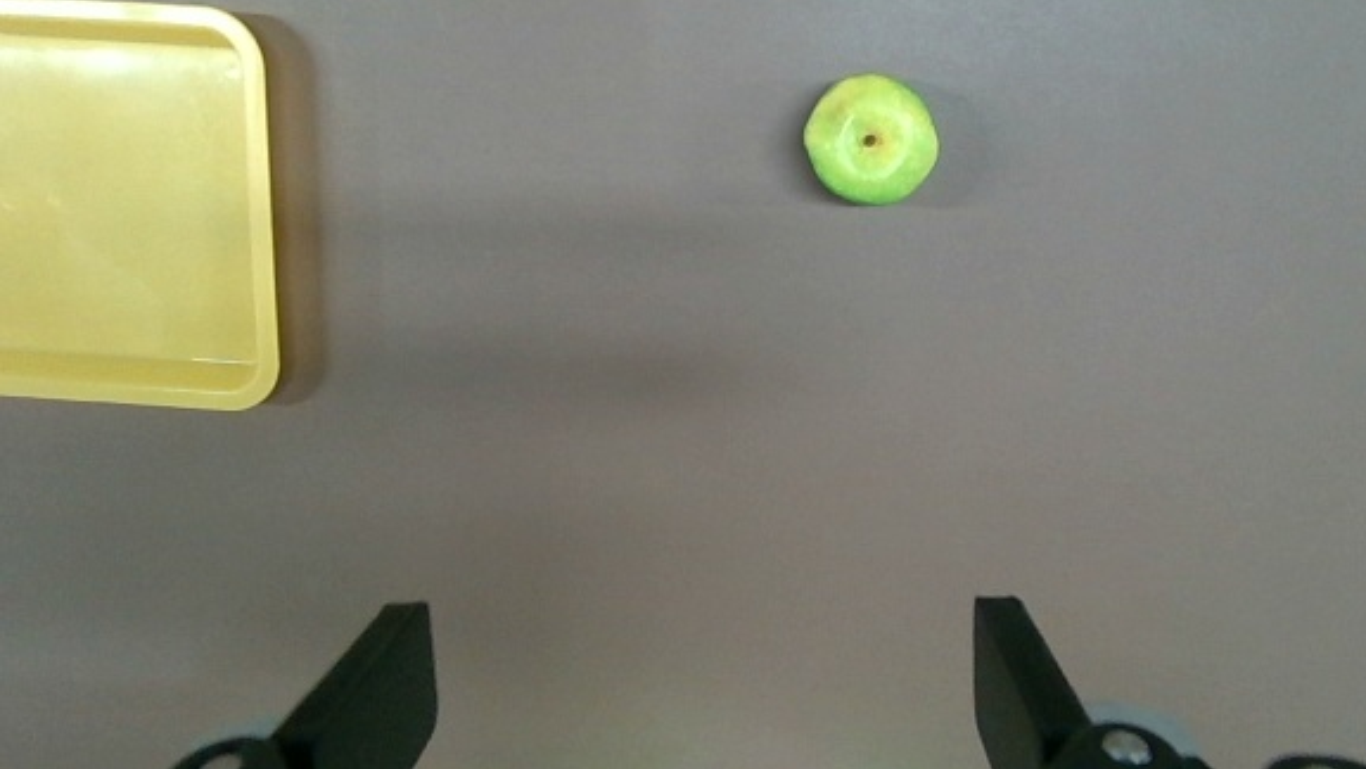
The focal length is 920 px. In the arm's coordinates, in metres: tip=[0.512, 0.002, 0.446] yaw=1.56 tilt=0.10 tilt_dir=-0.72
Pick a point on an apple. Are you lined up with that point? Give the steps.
Apple: pixel (871, 138)
Going straight down, the gripper lands at: (787, 240)
Error right in the image ≈ 0.051 m
Error up in the image ≈ 0.068 m
Image right, in the arm's axes = (cos(yaw), sin(yaw)) = (cos(1.56), sin(1.56)) = (0.011, 1.000)
Image up, in the arm's axes = (-sin(yaw), cos(yaw)) = (-1.000, 0.011)
Move = error right · image right + error up · image up = 0.051 · (0.011, 1.000) + 0.068 · (-1.000, 0.011) = (-0.067, 0.052) m
New position = tip + move = (0.512, 0.002) + (-0.067, 0.052) = (0.445, 0.054) m
Distance to move = √((-0.067)² + 0.052²) = 0.085 m
Lined up (within 0.02 m)? 0.085 ≥ 0.02, so no
